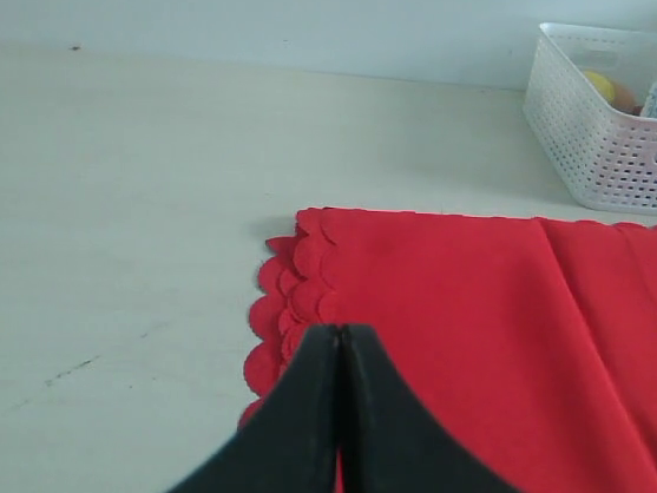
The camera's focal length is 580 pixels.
### How far is the point at [72, 243] away from the point at [51, 70]? Report lengths in cm.
29.2 centimeters

### Tell me the distance from the camera to the point at [72, 243]. Report lengths in cm.
39.1 centimeters

### what is distance of the point at [10, 65] to the camera
Report lengths in cm.
59.4 centimeters

### I need the actual distance from the point at [452, 219] to the point at [10, 65], not the on-screen one. Report lengths in cm.
47.6 centimeters

### How distant is the point at [332, 44] from the point at [215, 382]? Report lengths in cm.
44.4 centimeters

### I need to know which of the point at [51, 70] and the point at [452, 219] is farther from the camera.
The point at [51, 70]

